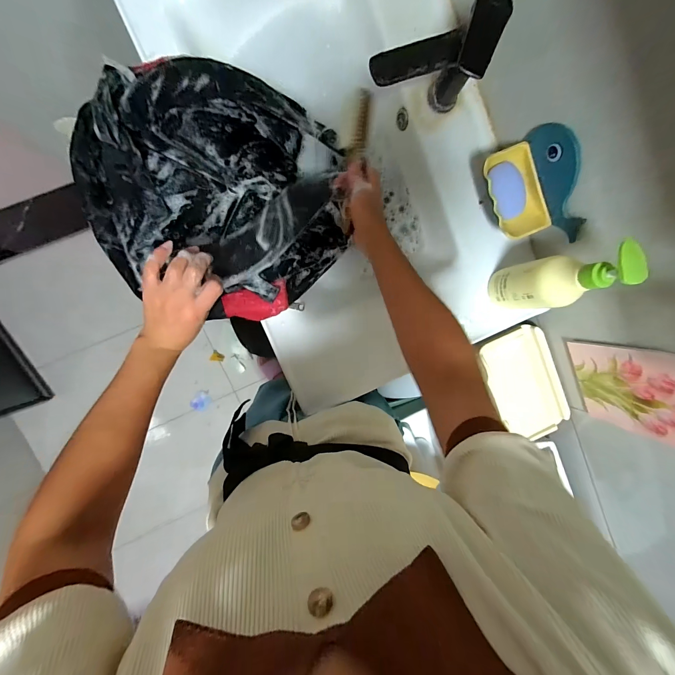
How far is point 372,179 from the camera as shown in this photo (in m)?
0.436

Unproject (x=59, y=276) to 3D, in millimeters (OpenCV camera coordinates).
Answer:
(-1049, -232, 1135)

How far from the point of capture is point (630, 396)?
454 millimetres

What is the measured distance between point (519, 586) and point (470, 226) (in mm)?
494

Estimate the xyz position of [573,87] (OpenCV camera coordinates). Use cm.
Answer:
(29.1, -30.9, 37.0)

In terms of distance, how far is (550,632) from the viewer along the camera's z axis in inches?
5.83

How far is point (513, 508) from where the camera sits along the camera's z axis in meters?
0.207

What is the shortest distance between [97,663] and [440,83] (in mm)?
691

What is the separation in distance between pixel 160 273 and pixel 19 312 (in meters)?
1.310

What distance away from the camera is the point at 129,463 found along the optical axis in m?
0.319

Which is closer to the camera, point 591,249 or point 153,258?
point 153,258

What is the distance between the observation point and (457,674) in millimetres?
143

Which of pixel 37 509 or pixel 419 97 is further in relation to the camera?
pixel 419 97

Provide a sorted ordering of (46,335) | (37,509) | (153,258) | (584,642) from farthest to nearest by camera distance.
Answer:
(46,335), (153,258), (37,509), (584,642)

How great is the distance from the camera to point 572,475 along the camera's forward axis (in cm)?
66.3

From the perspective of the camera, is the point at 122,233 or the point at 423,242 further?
the point at 423,242

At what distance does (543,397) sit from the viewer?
61.8 cm

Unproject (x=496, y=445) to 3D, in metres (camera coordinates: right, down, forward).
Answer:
(0.131, 0.089, 0.248)

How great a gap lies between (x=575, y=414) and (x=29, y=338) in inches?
69.58

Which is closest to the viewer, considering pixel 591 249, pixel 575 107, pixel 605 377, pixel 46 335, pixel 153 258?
pixel 153 258

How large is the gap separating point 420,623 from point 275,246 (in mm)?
425

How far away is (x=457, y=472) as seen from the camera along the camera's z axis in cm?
25.7

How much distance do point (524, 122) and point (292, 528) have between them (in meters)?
0.598
